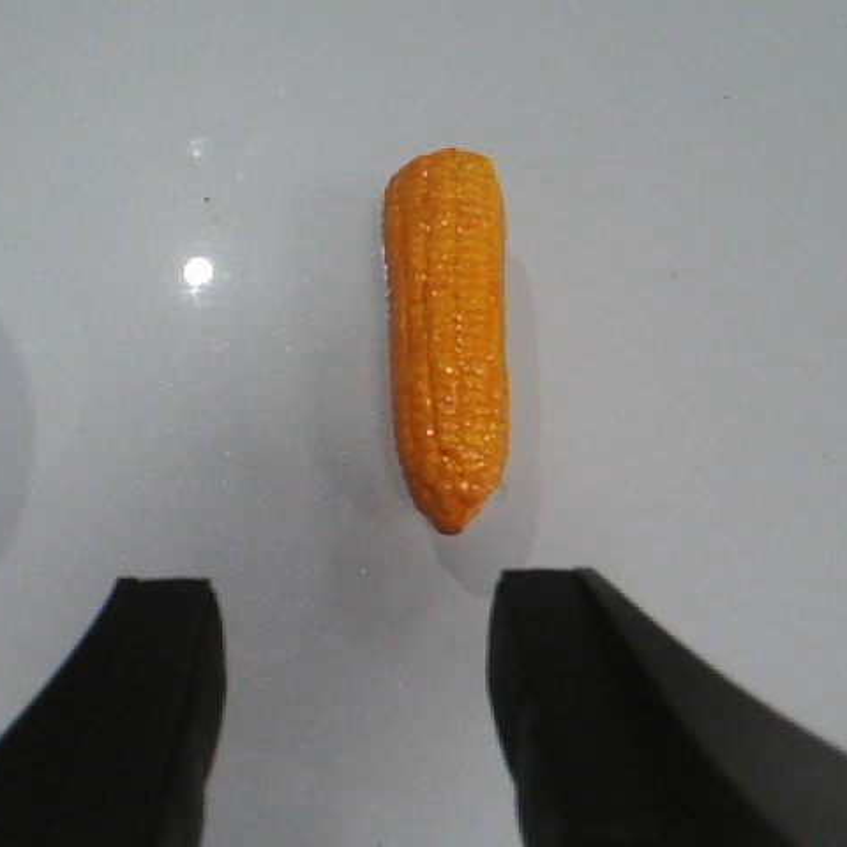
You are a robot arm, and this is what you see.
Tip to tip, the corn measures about 133 millimeters.
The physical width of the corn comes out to 36 millimeters.
